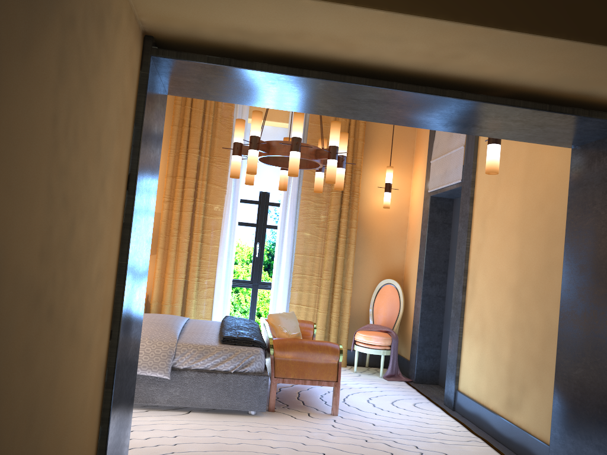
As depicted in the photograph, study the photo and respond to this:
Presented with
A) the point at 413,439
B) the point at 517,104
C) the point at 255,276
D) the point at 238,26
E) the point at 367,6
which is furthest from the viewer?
the point at 255,276

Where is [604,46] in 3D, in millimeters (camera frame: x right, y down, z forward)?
(1171, -746, 2042)

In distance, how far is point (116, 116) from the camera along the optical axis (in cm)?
201

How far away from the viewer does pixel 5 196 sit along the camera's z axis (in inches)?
44.8

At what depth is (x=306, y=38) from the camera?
2.23 m

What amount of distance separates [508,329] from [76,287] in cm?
345

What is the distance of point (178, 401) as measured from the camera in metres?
4.05

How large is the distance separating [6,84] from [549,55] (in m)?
2.01

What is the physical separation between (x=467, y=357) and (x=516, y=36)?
11.3ft

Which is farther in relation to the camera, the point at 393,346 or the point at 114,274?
the point at 393,346

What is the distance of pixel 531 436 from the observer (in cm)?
369

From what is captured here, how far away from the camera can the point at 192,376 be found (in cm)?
407

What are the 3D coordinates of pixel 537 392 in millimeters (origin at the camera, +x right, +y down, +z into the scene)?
(1649, 1086, 3706)

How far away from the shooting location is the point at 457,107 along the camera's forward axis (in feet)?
8.74

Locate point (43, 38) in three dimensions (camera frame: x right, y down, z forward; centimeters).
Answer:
(-62, -48, 125)

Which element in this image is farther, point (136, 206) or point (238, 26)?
point (136, 206)

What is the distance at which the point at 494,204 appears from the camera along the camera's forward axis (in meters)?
4.62

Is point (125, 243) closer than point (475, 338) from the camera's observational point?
Yes

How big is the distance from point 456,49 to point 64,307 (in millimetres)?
1798

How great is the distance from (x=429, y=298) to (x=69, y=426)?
4814 mm

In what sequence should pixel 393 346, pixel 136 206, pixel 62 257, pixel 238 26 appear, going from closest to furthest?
pixel 62 257, pixel 238 26, pixel 136 206, pixel 393 346

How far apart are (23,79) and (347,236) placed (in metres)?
5.60

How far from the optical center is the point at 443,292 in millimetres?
6081
